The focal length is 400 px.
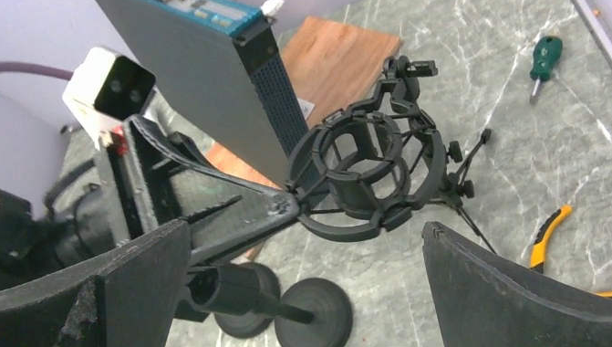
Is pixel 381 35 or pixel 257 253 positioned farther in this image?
pixel 381 35

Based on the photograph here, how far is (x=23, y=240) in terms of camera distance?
243mm

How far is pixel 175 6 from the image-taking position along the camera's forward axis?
437mm

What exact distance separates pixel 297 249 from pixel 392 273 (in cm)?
14.9

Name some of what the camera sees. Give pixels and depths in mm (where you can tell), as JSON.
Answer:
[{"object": "screwdriver", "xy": [545, 56], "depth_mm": 514}, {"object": "shock mount", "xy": [368, 175]}]

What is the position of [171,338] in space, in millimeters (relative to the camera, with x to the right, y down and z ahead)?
(-212, 259, 622)

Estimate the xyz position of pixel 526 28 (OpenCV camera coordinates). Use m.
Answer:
(0.326, -0.214, 0.573)

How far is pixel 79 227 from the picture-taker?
25.3 cm

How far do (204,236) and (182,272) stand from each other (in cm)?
9.4

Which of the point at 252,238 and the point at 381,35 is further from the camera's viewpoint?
the point at 381,35

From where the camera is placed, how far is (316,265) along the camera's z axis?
22.19 inches

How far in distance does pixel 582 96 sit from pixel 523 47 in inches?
4.55

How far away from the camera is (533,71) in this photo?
518 mm

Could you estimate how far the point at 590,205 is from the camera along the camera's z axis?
43.8cm

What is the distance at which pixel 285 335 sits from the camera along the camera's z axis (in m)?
0.525

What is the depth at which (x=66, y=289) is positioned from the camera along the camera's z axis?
0.272 ft

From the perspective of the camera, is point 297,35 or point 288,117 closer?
point 288,117

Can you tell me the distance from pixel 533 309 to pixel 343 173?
0.167 metres
